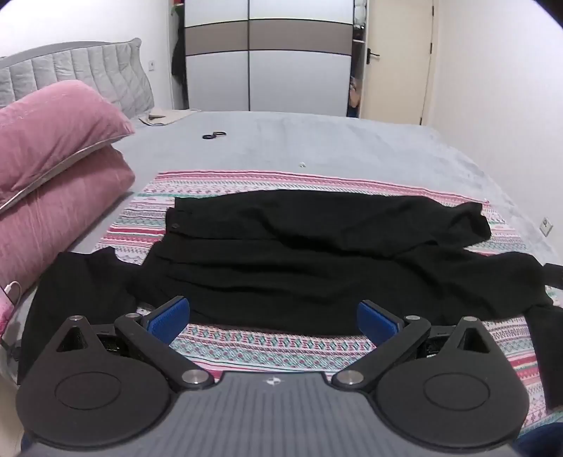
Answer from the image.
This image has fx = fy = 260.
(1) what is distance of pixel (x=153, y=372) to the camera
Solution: 57 millimetres
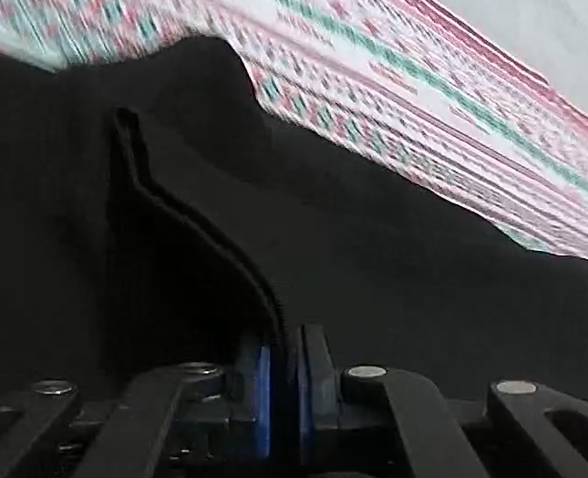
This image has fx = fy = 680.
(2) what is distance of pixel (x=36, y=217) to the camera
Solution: 169 millimetres
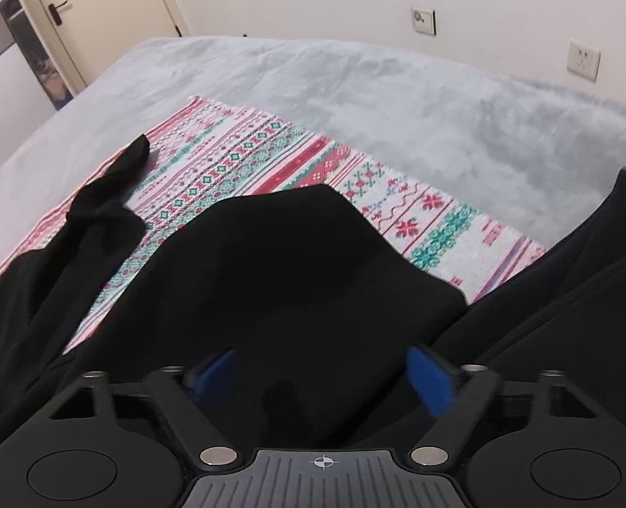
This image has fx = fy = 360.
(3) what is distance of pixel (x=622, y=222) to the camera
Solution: 151 millimetres
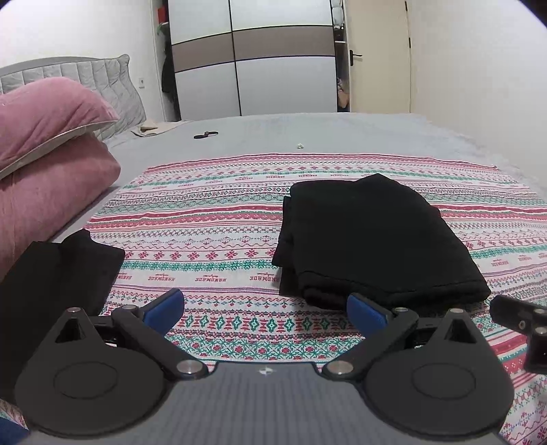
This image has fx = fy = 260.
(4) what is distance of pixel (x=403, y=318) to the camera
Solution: 80 millimetres
